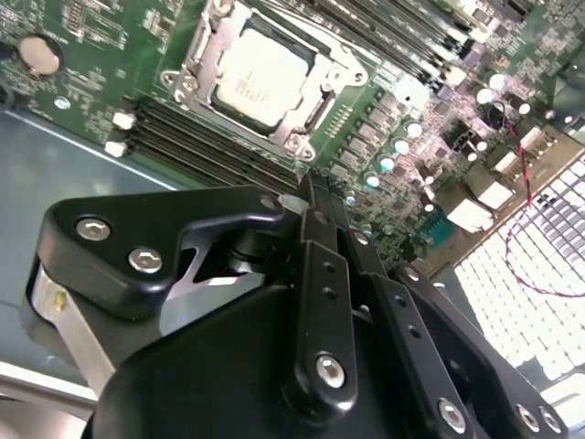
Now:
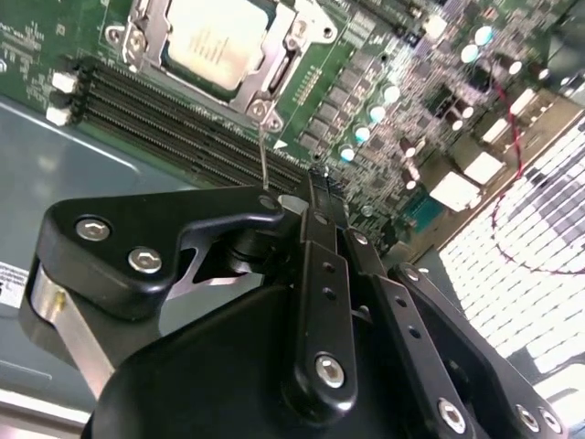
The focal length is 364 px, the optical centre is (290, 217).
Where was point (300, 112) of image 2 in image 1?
[331, 143]
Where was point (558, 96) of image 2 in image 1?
[562, 134]
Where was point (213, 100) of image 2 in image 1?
[254, 134]
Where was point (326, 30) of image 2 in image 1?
[358, 75]
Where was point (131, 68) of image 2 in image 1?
[182, 106]
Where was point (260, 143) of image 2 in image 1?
[293, 170]
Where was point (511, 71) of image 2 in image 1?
[521, 111]
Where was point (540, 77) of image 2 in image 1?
[547, 116]
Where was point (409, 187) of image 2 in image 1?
[427, 209]
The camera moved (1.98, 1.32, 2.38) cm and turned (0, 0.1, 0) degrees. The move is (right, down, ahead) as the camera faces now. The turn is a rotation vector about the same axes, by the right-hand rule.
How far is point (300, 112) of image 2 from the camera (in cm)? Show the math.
Match in image 1: (331, 143)
Lens distortion: small
Without the rotation = (331, 143) rotated by (0, -0.1, 0) degrees = (330, 143)
Shift in y = 143 - 112 = 31 px
Pixels from centre = 143 - 217 = -74 px
Depth = (focal length × move down - pixels from centre × move ahead) / shift = (364 × 1.32 - (-74) × 2.38) / 31 = (480.48 - (-176.12)) / 31 = 656.6 / 31 = 21.2 cm
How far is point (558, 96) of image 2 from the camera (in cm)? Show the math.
Match in image 1: (562, 134)
Lens distortion: small
Without the rotation = (562, 134) rotated by (0, -0.1, 0) degrees = (561, 134)
Shift in y = 134 - 96 = 38 px
Pixels from centre = 134 - 217 = -83 px
Depth = (focal length × move down - pixels from centre × move ahead) / shift = (364 × 1.32 - (-83) × 2.38) / 38 = (480.48 - (-197.54)) / 38 = 678.02 / 38 = 17.8 cm
